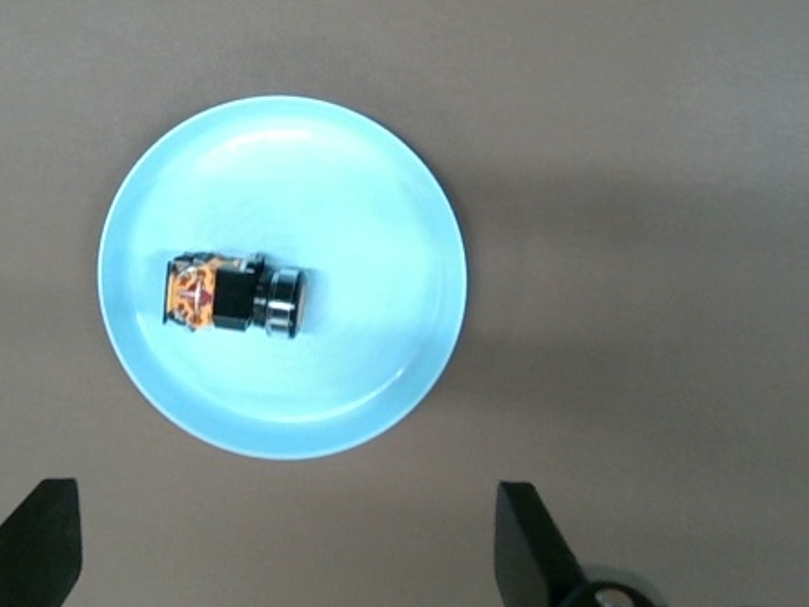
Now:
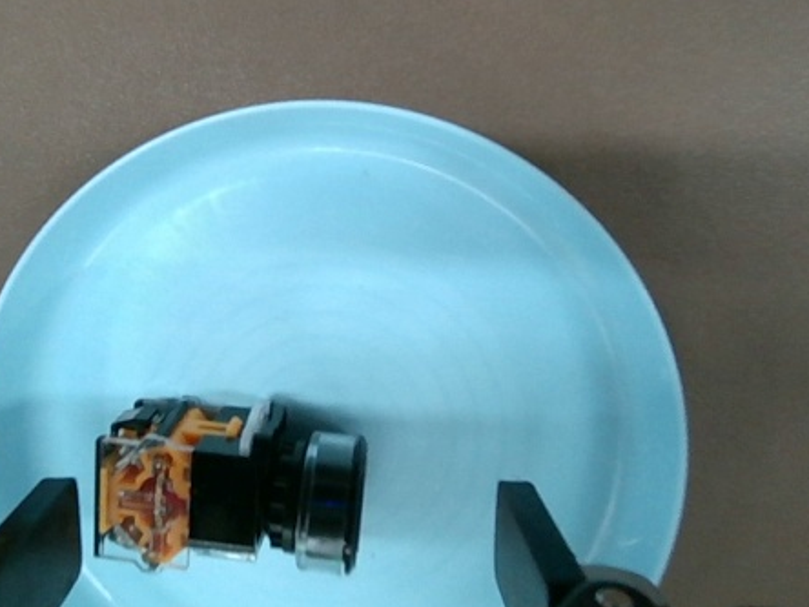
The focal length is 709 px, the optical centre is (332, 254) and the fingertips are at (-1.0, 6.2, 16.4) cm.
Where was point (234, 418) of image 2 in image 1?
[236, 260]
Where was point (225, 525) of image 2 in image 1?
[232, 307]
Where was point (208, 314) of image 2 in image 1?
[225, 206]
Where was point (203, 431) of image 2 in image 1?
[221, 264]
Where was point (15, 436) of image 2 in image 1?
[121, 267]
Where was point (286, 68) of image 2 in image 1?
[273, 77]
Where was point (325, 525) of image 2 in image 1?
[280, 312]
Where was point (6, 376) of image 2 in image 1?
[119, 236]
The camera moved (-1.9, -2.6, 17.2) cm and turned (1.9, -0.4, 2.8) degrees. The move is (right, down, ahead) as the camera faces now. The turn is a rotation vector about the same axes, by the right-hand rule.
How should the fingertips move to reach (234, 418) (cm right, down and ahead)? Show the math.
In image 1: (236, 260)
Lens distortion: small
Without the rotation = (236, 260) rotated by (-1.9, 0.4, -2.8) degrees = (242, 288)
Parallax in y = 288 - 418 = -130 px
Pixels from centre = 288 - 254 = 34 px
Depth = (focal length · move down - pixels from centre · move ahead) / parallax = (709 · (-2.6) - 34 · 17.2) / (-130) = (-1843.4 - 584.8) / (-130) = -2428.2 / (-130) = 18.7 cm
Right of the camera = (x - centre x) · depth / focal length = (234 - 332) · 18.7 / 709 = -2.6 cm
Down from the camera = (y - centre y) · depth / focal length = (418 - 254) · 18.7 / 709 = 4.3 cm
From the fingertips = (right, down, depth) - fingertips = (-2.6, 4.3, 18.7) - (-1.0, 6.2, 16.4) = (-1.6, -1.9, 2.3) cm
Between the fingers? no
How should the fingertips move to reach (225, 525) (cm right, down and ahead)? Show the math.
In image 1: (232, 307)
Lens distortion: small
Without the rotation = (232, 307) rotated by (-1.9, 0.4, -2.8) degrees = (240, 335)
Parallax in y = 335 - 525 = -190 px
Pixels from centre = 335 - 254 = 81 px
Depth = (focal length · move down - pixels from centre · move ahead) / parallax = (709 · (-2.6) - 81 · 17.2) / (-190) = (-1843.4 - 1393.2) / (-190) = -3236.6 / (-190) = 17.0 cm
Right of the camera = (x - centre x) · depth / focal length = (225 - 332) · 17.0 / 709 = -2.6 cm
Down from the camera = (y - centre y) · depth / focal length = (525 - 254) · 17.0 / 709 = 6.5 cm
From the fingertips = (right, down, depth) - fingertips = (-2.6, 6.5, 17.0) - (-1.0, 6.2, 16.4) = (-1.6, 0.3, 0.6) cm
Between the fingers? maybe
